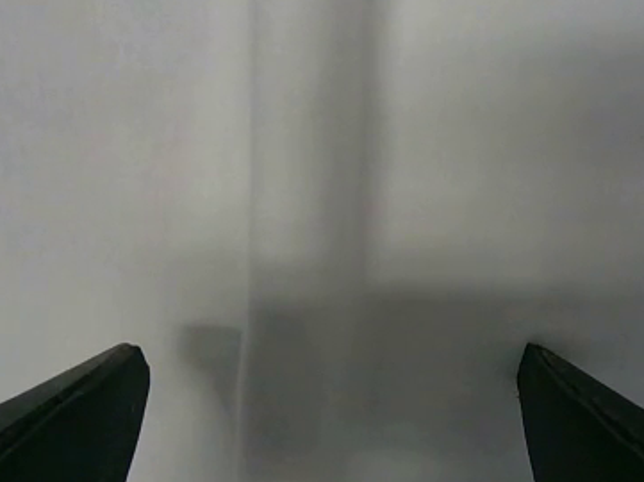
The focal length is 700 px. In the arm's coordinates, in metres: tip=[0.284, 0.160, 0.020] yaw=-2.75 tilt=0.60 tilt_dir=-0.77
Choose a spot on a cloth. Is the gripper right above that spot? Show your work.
Cloth: pixel (329, 125)
Spot straight below the gripper: (344, 348)
Gap right in the picture ≈ -0.003 m
Gap up in the picture ≈ 0.050 m
Picture right, in the arm's axes = (cos(yaw), sin(yaw)) = (cos(-2.75), sin(-2.75)) = (-0.924, -0.382)
Picture up, in the arm's axes = (-sin(yaw), cos(yaw)) = (0.382, -0.924)
Move = gap right · picture right + gap up · picture up = -0.003 · (-0.924, -0.382) + 0.050 · (0.382, -0.924) = (0.022, -0.045) m
Target = tip + move = (0.284, 0.160) + (0.022, -0.045) = (0.306, 0.115) m
Length of the move = √(0.022² + (-0.045)²) = 0.050 m
Lined up (within 0.02 m)? 0.050 ≥ 0.02, so no
